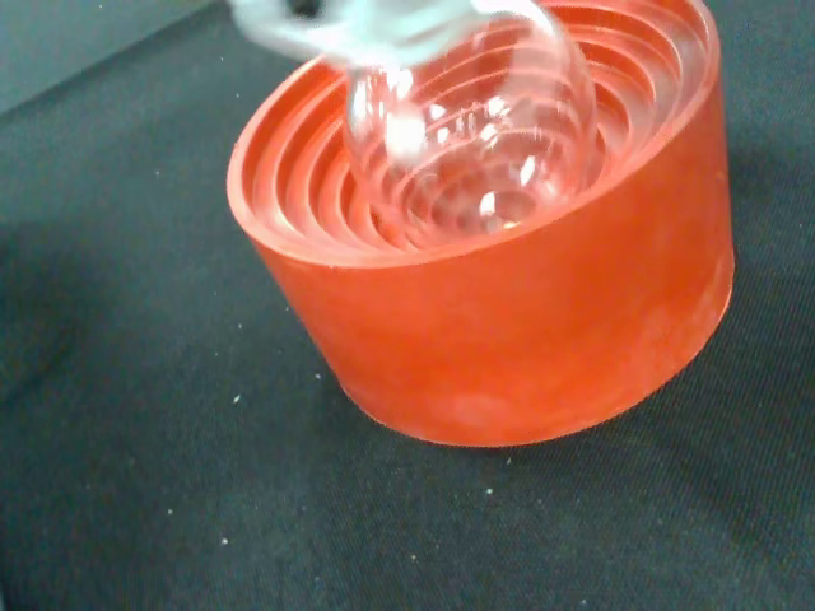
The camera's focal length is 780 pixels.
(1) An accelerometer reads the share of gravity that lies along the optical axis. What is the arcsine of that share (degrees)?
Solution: 41 deg
